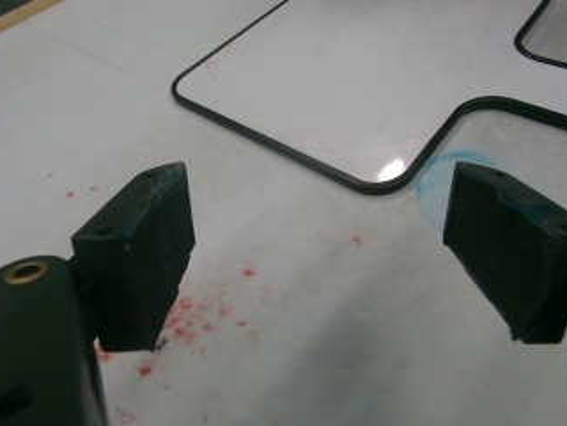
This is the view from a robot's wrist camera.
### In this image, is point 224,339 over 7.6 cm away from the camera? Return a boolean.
true

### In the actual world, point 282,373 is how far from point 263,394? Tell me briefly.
About 0.9 cm, straight-line.

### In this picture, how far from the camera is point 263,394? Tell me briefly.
Roughly 12.8 cm.

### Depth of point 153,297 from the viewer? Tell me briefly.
Roughly 8.6 cm.

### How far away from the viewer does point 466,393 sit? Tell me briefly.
Somewhere near 11.7 cm.

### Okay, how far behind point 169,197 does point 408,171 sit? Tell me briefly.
Looks like 7.3 cm.

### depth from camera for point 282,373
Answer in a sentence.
It's 13.1 cm away.

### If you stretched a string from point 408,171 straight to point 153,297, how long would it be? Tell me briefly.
Around 12.4 cm, point to point.

